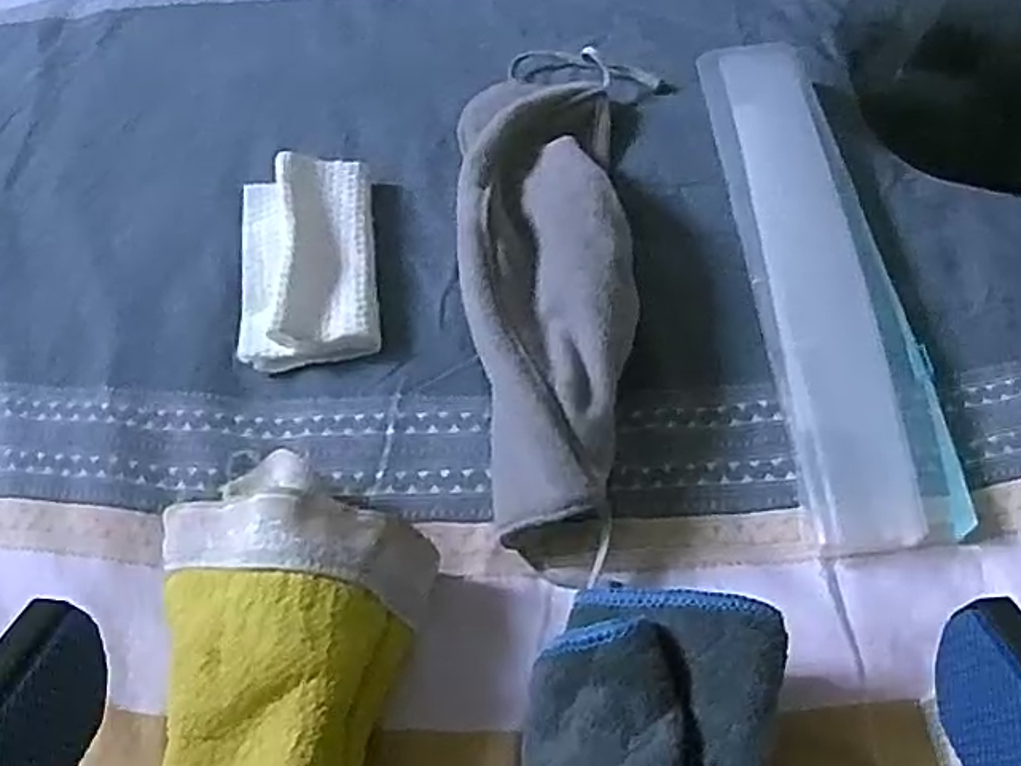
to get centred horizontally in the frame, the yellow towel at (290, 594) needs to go right.
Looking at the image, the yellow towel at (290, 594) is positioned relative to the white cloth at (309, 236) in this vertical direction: down.
